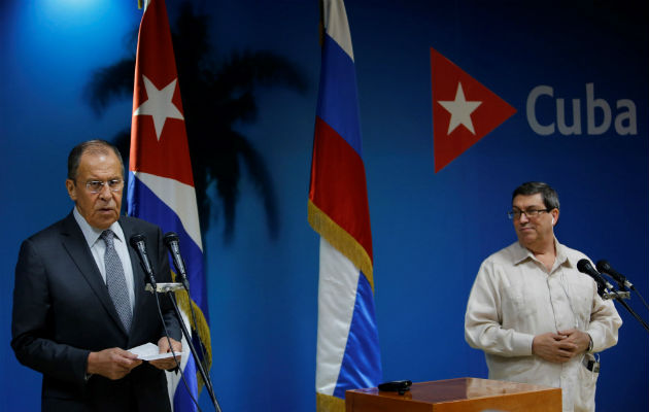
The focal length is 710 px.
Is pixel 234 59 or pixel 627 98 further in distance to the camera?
pixel 627 98

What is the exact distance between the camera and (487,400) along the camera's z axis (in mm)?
2170

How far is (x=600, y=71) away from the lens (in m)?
5.02

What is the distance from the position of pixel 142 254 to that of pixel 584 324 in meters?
2.14

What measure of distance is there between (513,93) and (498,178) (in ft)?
1.98

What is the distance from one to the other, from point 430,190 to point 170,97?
73.8 inches

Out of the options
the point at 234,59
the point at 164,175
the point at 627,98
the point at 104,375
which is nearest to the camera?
the point at 104,375

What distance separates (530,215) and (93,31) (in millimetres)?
2599

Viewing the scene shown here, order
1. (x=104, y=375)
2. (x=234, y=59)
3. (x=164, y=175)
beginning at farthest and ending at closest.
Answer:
(x=234, y=59), (x=164, y=175), (x=104, y=375)

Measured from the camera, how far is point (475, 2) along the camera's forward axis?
4820 millimetres

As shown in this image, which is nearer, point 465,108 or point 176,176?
point 176,176

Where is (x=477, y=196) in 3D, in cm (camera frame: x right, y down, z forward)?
(103, -7, 476)

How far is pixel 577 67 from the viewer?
4988mm

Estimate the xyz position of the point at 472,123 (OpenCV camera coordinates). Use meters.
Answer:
(0.99, -0.56, 4.77)

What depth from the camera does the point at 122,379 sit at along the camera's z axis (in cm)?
236

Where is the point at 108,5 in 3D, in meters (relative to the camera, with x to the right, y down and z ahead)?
(-1.24, -1.15, 4.08)

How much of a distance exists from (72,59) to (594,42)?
3494 millimetres

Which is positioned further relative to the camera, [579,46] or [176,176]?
[579,46]

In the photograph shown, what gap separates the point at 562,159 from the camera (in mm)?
4922

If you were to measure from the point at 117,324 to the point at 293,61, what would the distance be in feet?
8.19

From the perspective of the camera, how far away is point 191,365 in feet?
11.2

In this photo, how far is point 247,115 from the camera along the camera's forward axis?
169 inches

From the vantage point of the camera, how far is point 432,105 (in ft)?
15.4
